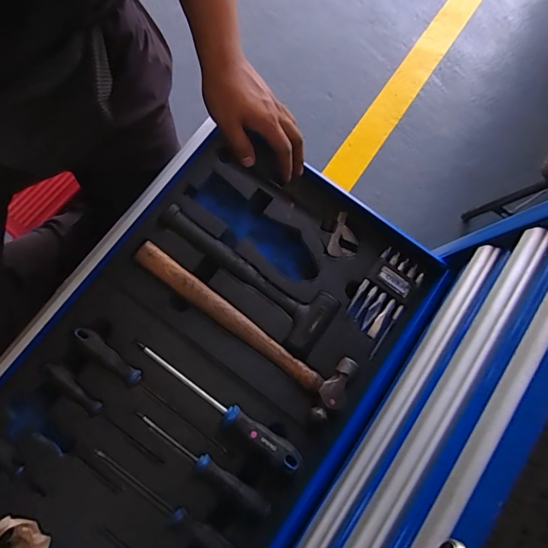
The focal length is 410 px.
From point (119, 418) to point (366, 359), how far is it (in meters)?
0.33

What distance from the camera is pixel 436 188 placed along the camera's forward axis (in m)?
1.36

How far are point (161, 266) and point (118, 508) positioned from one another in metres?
0.30

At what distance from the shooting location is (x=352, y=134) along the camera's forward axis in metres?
1.36

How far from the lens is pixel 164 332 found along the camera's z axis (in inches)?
20.96

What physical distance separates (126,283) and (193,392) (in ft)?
0.55

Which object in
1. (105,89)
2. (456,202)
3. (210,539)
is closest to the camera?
(105,89)

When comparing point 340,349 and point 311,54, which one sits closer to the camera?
point 340,349

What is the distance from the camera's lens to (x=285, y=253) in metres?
0.58

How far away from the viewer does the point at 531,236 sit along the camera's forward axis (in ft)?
1.43

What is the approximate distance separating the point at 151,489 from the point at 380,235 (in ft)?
1.49

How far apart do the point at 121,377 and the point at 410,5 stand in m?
1.66

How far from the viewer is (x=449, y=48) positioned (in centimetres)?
143.3

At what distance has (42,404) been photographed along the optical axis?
0.51m

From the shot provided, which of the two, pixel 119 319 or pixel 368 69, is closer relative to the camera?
pixel 119 319

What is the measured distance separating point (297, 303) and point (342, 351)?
0.286 feet

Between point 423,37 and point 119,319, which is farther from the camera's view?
point 423,37

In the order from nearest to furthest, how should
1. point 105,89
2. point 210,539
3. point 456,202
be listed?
1. point 105,89
2. point 210,539
3. point 456,202

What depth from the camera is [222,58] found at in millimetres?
413

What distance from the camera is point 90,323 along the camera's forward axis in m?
0.52

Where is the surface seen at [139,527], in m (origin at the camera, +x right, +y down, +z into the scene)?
(-0.162, 0.300, 0.495)

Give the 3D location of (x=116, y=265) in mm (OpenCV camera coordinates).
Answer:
(-213, -12, 533)

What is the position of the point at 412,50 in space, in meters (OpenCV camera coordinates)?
(0.485, -0.786, 1.416)
